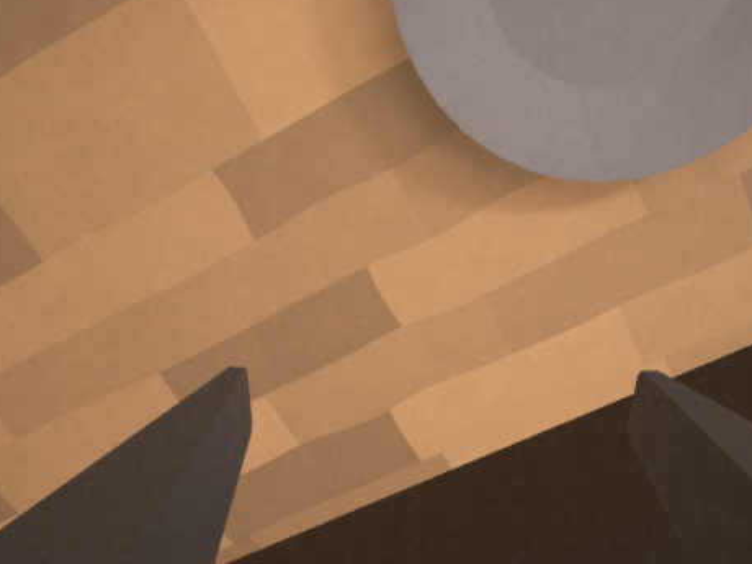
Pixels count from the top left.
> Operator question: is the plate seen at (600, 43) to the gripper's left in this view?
no
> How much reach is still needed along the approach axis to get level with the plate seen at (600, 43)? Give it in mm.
254
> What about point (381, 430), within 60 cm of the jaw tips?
yes
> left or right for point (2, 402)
left
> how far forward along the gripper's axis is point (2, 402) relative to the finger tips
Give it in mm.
251
